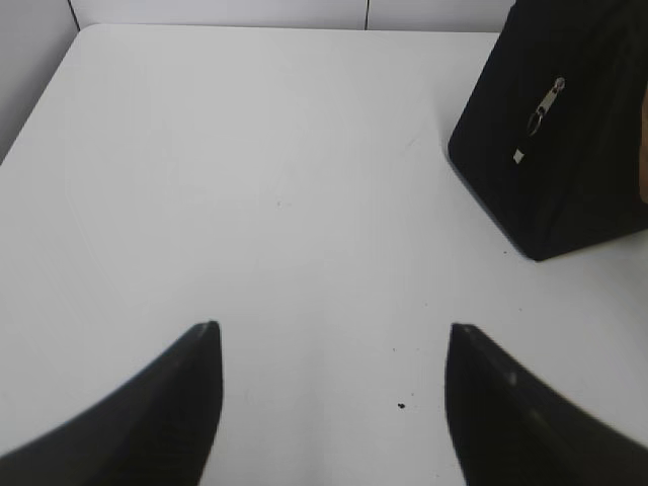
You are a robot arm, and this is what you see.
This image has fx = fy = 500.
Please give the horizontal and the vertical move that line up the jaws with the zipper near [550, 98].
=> 166 millimetres right, then 27 millimetres up
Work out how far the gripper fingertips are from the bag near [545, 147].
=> 330 millimetres
